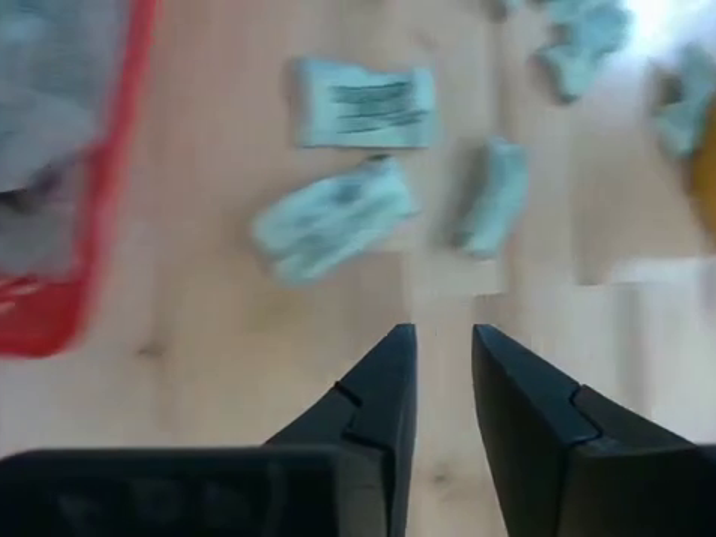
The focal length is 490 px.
Measured across, one of the loose packets comes to 3.1 cm.
Measured end to end, the loose packets are approximately 5.9 cm.
The camera is separated from the loose packets by 17.2 cm.
